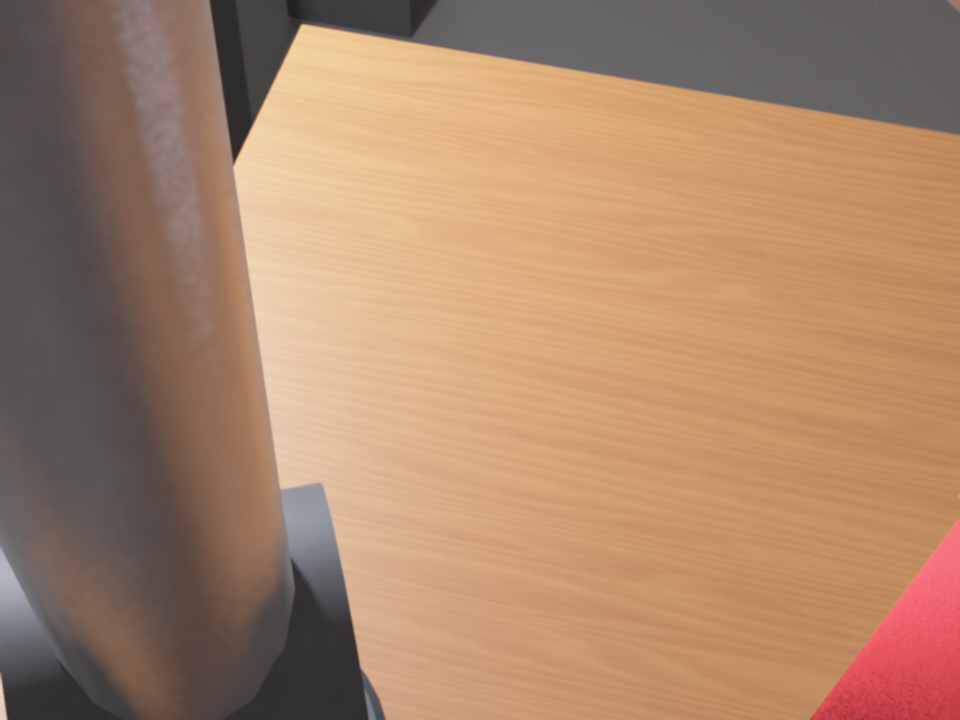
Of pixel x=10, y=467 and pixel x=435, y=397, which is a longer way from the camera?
Looks like pixel x=435, y=397.
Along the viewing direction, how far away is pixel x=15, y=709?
Depth: 479 mm.
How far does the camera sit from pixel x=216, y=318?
Estimated at 328 mm.
